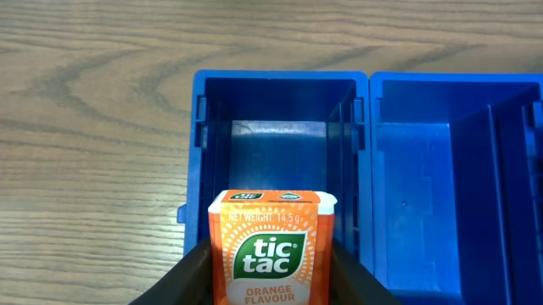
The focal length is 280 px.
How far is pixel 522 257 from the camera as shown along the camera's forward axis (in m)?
0.157

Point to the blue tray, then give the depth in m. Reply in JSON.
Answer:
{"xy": [280, 78], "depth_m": 0.154}

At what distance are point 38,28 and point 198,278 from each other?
308 mm

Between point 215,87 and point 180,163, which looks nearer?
point 215,87

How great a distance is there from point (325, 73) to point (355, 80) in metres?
0.017

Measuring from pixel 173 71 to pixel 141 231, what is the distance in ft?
0.457

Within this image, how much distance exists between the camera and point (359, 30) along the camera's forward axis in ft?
0.800

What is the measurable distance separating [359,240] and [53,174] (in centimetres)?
24.9

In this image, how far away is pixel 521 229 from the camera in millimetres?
158

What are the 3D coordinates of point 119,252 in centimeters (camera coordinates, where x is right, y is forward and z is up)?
(-11.8, 22.1, -8.0)

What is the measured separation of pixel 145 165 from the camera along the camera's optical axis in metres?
0.231

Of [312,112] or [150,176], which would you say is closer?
[312,112]

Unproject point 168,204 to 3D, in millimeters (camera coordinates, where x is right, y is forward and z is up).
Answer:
(-80, 225, -42)

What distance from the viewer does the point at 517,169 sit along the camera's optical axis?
16.0 centimetres

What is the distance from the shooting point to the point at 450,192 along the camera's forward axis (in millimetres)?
216

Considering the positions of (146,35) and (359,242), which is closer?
(359,242)

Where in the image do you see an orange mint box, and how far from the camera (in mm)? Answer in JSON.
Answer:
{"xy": [271, 246], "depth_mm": 74}

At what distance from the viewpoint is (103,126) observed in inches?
9.35

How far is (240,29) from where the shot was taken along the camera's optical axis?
247mm
